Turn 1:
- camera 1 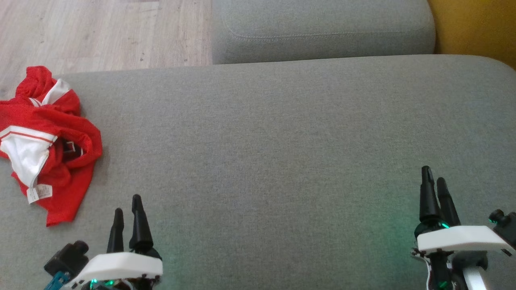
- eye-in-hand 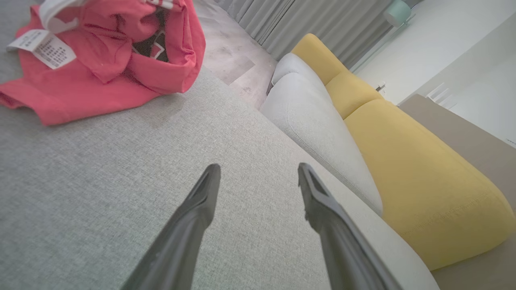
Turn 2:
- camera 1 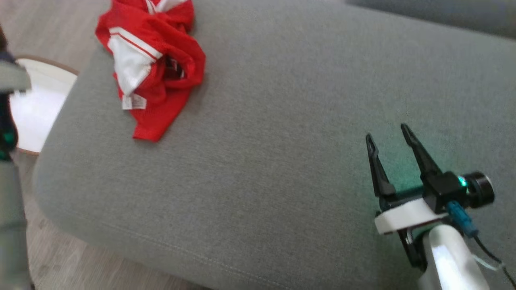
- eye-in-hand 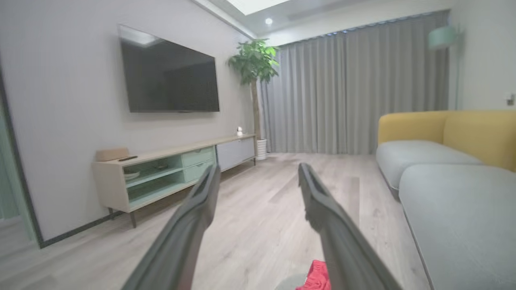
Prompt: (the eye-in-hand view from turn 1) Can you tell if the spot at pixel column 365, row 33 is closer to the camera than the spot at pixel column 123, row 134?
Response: no

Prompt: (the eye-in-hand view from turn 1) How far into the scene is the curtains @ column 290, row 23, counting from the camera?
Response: approximately 3.091 m

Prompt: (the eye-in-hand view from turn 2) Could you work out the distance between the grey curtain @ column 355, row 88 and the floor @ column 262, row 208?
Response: approximately 2.735 m

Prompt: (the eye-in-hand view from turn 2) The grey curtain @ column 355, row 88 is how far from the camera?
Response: approximately 3.235 m

